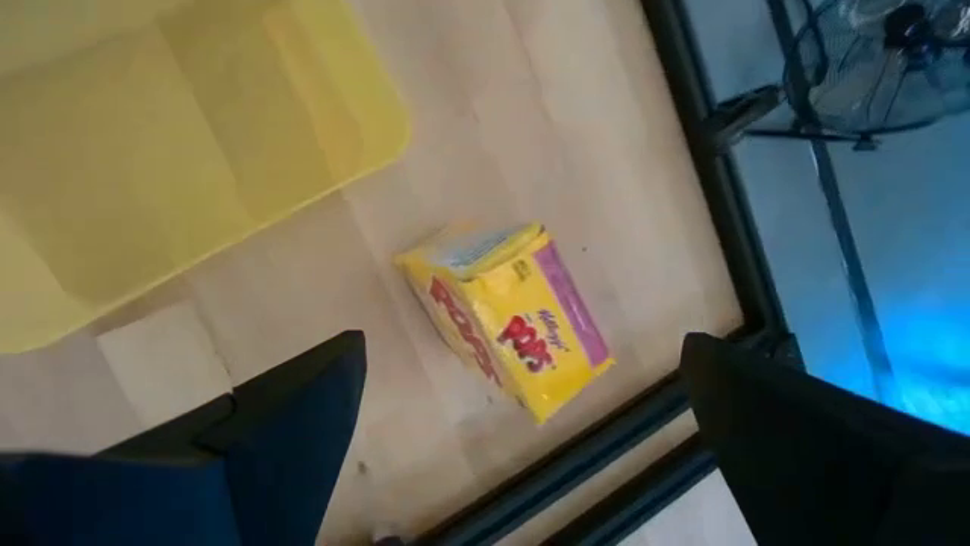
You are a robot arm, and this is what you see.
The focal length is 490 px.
Q1. What distance is the yellow tray at (167, 137) from the robot's fingertips? Round it.
A1. around 9 inches

Q2. In this image, is the yellow carton at (508, 342) less than 4 inches from the tips of the fingers?
A2. yes

